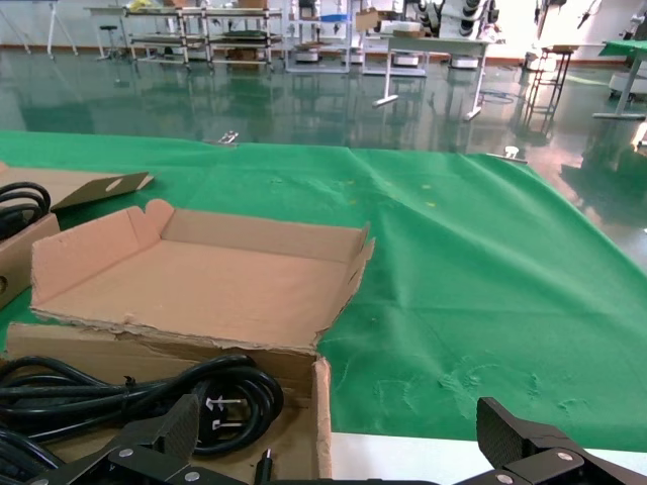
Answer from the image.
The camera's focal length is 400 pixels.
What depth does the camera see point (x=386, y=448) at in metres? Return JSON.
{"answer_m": 0.243}

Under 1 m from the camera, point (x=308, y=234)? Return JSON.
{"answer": true}

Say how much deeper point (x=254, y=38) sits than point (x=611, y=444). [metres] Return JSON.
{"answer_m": 4.501}

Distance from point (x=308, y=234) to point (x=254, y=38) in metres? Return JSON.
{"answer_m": 5.040}

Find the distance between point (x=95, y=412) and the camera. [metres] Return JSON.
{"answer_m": 0.243}

